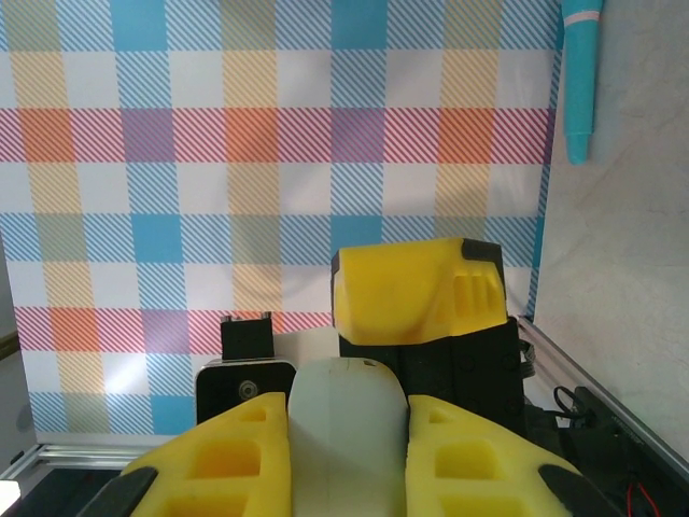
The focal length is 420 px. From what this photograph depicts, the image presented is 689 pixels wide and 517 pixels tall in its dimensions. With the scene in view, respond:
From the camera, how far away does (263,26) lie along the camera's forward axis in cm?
66.0

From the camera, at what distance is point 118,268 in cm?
76.0

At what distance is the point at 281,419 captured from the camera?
80 millimetres

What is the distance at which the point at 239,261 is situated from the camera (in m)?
0.745

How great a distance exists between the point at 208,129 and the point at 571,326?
0.627 m

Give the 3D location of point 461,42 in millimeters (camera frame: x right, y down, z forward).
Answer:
(190, -340, 656)

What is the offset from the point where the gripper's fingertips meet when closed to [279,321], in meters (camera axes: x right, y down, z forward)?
(-0.110, 0.076, 0.673)

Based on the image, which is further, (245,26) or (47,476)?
(47,476)

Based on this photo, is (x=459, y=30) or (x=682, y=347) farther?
(x=459, y=30)

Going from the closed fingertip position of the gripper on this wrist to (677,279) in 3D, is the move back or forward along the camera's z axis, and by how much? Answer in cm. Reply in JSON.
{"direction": "forward", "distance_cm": 29.1}

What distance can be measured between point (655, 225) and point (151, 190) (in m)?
0.713

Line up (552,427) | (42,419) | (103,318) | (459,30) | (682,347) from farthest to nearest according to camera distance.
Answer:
(42,419) > (103,318) > (459,30) > (552,427) > (682,347)

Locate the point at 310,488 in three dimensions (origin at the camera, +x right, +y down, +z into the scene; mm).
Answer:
(-5, 40, 73)

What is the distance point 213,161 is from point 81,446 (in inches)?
25.40

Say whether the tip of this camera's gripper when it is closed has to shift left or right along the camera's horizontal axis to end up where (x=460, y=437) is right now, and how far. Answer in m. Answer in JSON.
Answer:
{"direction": "right", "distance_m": 0.019}

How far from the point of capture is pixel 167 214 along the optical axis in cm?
73.4

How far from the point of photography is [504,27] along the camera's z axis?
2.131ft

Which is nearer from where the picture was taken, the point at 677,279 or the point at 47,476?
the point at 677,279

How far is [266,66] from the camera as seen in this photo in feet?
2.207

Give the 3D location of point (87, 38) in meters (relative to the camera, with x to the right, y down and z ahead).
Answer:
(-0.406, -0.358, 0.676)

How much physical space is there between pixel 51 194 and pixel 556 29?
880mm

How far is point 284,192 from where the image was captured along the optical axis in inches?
28.15

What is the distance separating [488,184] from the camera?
0.701m

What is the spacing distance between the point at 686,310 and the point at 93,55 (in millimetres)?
861

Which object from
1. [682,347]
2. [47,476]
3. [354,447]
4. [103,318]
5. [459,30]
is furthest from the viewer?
[47,476]

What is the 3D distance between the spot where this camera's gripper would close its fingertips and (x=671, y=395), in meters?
0.436

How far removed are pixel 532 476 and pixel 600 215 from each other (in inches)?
21.14
